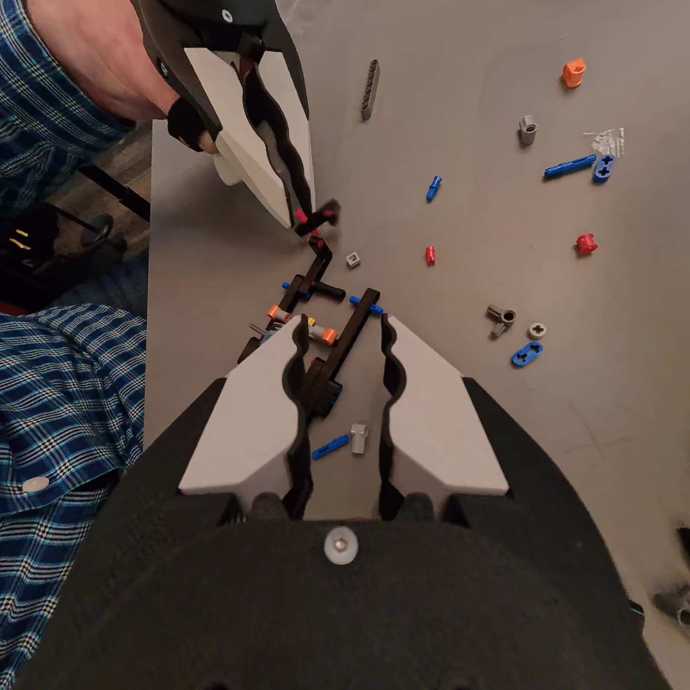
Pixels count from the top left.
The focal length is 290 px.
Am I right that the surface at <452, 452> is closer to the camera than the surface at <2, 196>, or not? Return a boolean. True
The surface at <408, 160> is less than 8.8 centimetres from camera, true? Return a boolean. False
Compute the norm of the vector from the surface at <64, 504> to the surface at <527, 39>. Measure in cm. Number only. 43.4
